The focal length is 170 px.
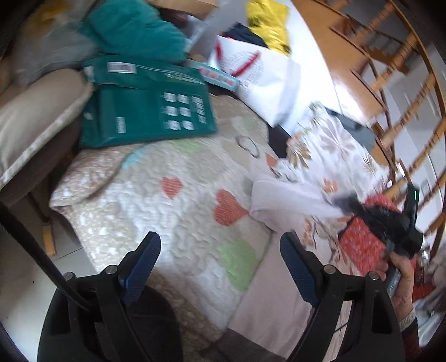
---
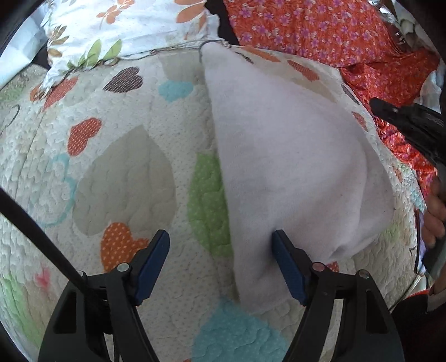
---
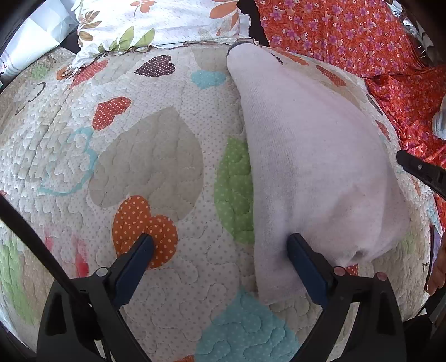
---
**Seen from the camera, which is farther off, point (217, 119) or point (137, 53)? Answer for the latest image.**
point (137, 53)

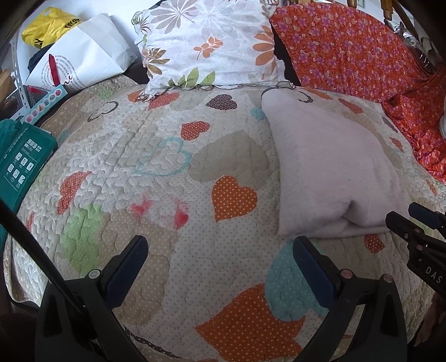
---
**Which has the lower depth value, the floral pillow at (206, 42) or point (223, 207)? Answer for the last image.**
point (223, 207)

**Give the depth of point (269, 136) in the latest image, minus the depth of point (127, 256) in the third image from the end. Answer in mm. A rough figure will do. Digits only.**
157

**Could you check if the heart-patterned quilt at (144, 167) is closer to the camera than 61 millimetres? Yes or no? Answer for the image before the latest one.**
No

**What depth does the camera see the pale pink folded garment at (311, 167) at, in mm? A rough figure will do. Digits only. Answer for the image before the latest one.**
115

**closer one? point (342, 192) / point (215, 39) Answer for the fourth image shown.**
point (342, 192)

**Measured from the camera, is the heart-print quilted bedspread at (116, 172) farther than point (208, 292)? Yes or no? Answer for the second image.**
Yes

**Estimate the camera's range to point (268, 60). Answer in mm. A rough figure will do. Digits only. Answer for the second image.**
295

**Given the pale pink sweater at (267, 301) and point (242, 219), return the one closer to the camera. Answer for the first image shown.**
pale pink sweater at (267, 301)

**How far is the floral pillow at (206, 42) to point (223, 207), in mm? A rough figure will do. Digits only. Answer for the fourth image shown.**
453

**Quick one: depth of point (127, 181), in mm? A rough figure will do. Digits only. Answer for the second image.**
146

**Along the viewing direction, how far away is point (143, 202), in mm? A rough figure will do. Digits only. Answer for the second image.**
140

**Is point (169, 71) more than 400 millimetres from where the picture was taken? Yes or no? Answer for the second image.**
No

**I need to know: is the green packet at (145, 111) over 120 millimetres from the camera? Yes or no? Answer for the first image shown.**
Yes

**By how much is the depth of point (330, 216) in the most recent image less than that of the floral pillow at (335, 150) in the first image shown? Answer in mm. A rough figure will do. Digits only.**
431

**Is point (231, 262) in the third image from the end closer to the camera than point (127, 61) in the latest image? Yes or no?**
Yes

